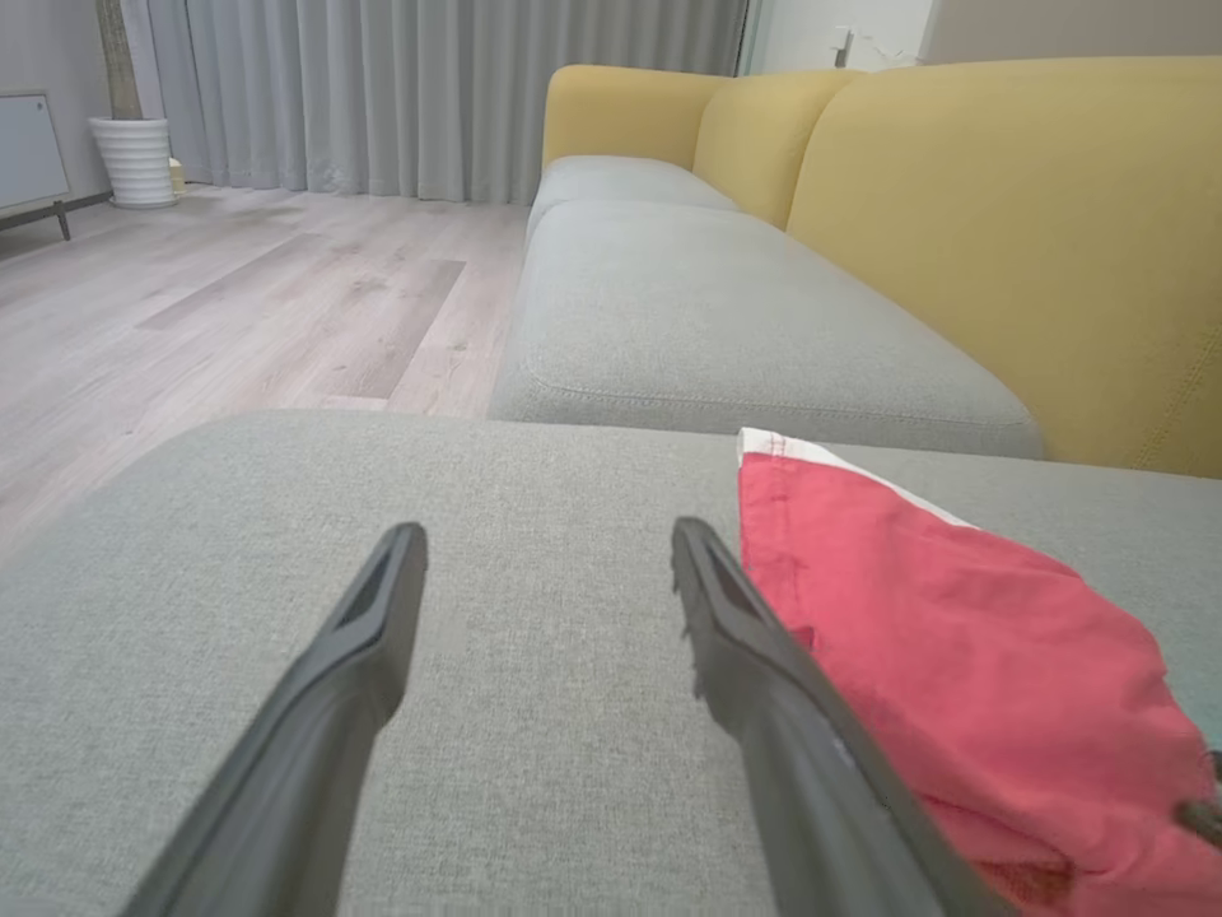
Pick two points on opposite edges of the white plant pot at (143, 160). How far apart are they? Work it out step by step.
True span ≈ 27.5 cm
Edge pixels: (106, 165), (169, 157)
Span in pixels = √((169 - 106)² + (165 - 157)²) = 64 px
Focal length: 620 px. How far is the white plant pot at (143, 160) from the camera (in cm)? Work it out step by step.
Depth = focal length · true span / span in pixels = 620 · 27.5 / 64 = 266.4 cm
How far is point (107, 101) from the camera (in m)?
2.760
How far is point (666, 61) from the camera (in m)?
3.155
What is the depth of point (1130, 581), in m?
0.307
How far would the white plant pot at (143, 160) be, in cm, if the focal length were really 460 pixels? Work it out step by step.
Depth = focal length · true span / span in pixels = 460 · 27.5 / 64 = 197.7 cm
